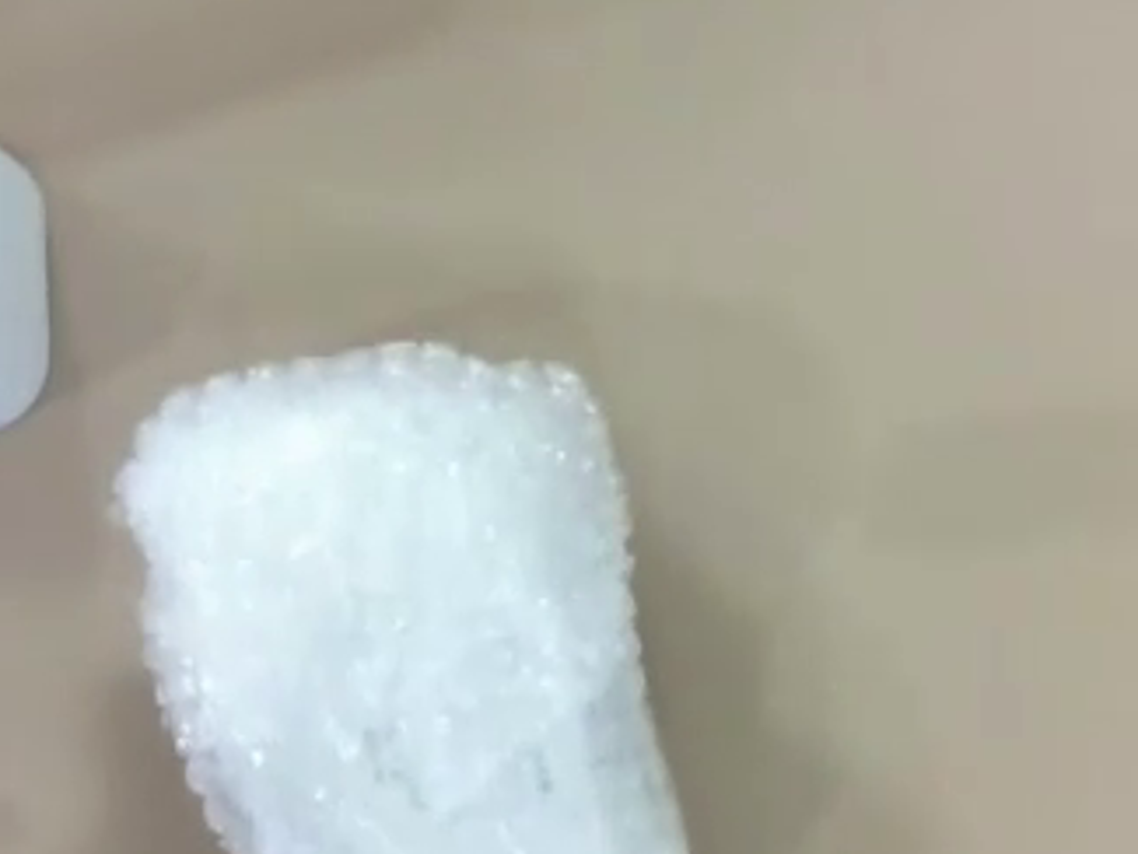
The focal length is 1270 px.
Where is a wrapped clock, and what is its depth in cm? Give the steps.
Pixel: (404, 694)
Opposite edges: (185, 765), (647, 685)
Size in the image = √((647 - 185)² + (765 - 685)²) = 469 px
Actual size ≈ 9.2 cm
Depth = focal length · actual size / size in the image = 1270 · 9.2 / 469 = 24.9 cm
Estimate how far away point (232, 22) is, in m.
0.282
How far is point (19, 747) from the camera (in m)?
0.305
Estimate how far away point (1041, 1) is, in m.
0.276
